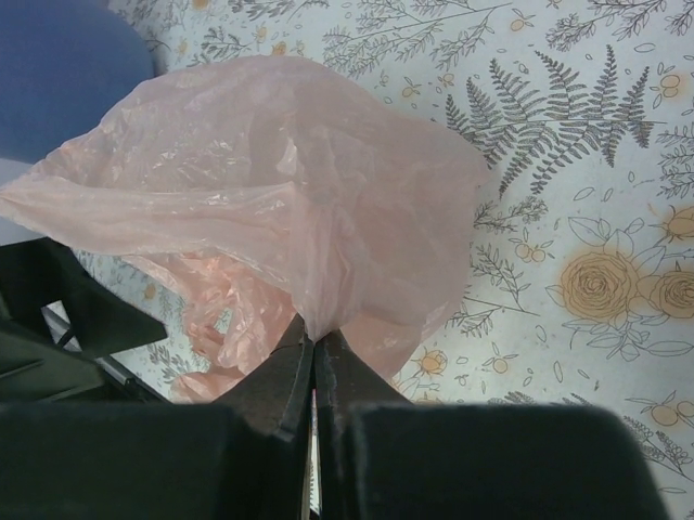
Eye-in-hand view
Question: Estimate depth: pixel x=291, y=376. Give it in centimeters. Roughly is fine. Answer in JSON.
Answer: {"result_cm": 9}

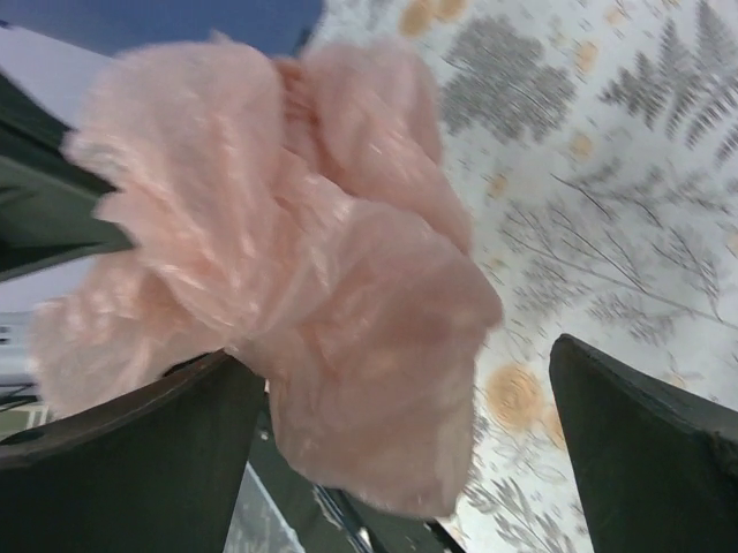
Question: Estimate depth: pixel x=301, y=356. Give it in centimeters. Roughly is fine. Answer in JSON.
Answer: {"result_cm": 11}

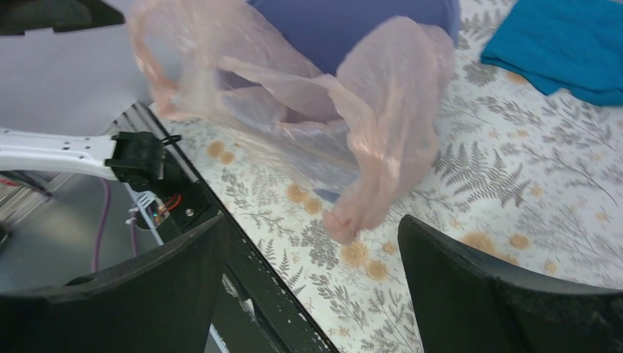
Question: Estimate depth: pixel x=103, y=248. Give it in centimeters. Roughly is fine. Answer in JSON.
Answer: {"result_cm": 62}

